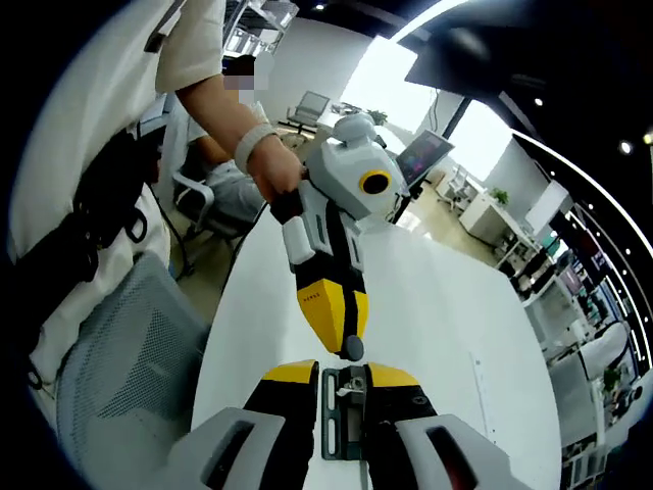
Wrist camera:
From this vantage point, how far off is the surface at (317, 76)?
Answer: approximately 310 cm
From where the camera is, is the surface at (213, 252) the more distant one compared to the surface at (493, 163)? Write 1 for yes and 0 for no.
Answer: 0
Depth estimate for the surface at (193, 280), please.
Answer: approximately 107 cm
